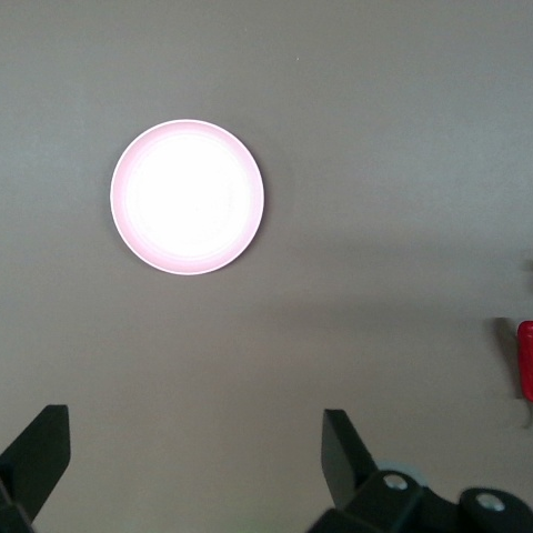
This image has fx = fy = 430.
TCP to the round pale pink plate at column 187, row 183, side/vertical/depth components? Give it in cm. Just the number. Positive means right and up and forward. Answer: (-3.9, +14.2, +42.2)
